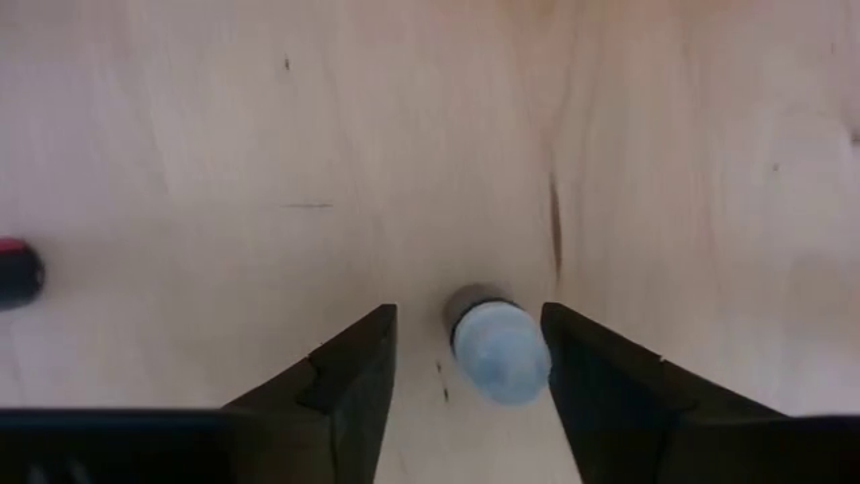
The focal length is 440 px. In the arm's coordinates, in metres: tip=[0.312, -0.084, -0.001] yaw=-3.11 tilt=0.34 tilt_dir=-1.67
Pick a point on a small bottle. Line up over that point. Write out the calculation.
Small bottle: at (499, 350)
Spot straight below the gripper: (474, 322)
Offset right in the picture ≈ 0.002 m
Offset up in the picture ≈ -0.001 m
Picture right, in the arm's axes = (cos(yaw), sin(yaw)) = (cos(-3.11), sin(-3.11)) = (-1.000, -0.032)
Picture up, in the arm's axes = (-sin(yaw), cos(yaw)) = (0.032, -1.000)
Move = offset right · picture right + offset up · picture up = 0.002 · (-1.000, -0.032) + (-0.001) · (0.032, -1.000) = (-0.002, 0.001) m
New position = tip + move = (0.312, -0.084) + (-0.002, 0.001) = (0.310, -0.083) m
Length of the move = √((-0.002)² + 0.001²) = 0.002 m
Lined up before moving (within 0.02 m)? 0.002 < 0.02, so yes
